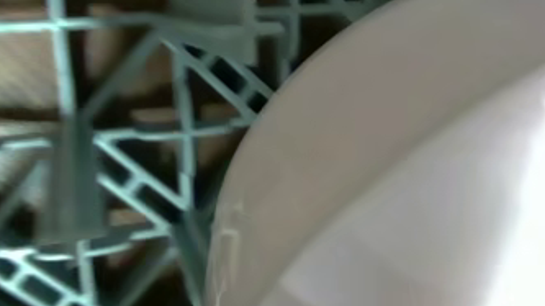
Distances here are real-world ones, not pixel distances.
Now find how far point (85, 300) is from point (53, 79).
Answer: around 0.079 m
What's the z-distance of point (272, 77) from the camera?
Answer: around 0.186 m
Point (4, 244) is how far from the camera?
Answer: around 0.169 m
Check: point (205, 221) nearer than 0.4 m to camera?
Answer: yes
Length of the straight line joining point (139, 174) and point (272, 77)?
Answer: around 0.057 m
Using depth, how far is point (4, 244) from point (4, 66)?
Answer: around 0.060 m
